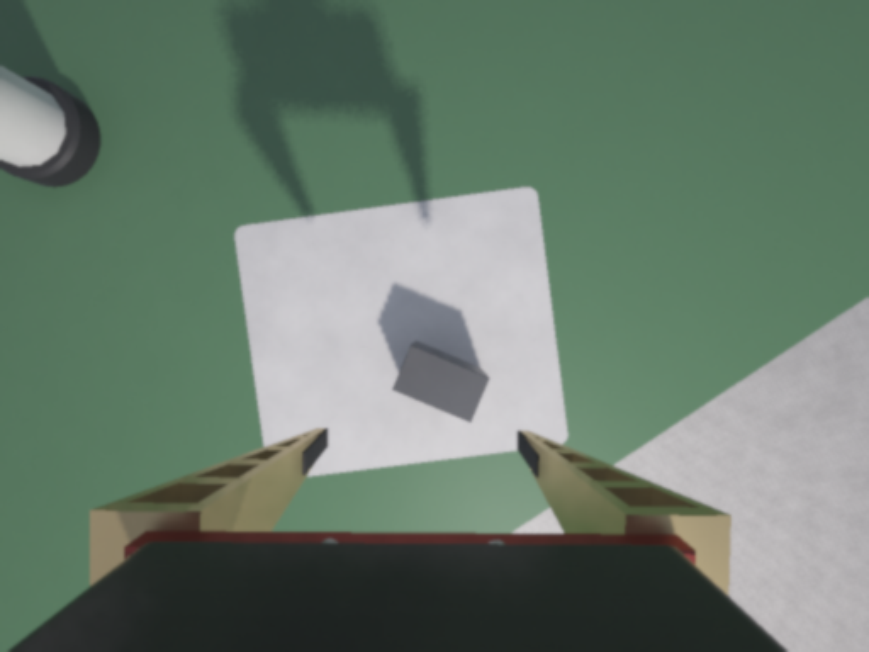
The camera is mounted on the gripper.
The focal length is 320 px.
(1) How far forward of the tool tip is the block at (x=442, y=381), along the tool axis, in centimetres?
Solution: 9.0 centimetres
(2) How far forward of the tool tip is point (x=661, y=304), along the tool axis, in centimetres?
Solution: 13.9 centimetres
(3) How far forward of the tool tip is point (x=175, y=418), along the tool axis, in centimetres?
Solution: 15.0 centimetres
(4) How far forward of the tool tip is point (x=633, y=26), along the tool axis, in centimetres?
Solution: 14.0 centimetres
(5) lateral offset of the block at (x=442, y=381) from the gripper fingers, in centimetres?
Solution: right: 1.3 centimetres
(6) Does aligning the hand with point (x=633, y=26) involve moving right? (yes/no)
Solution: yes
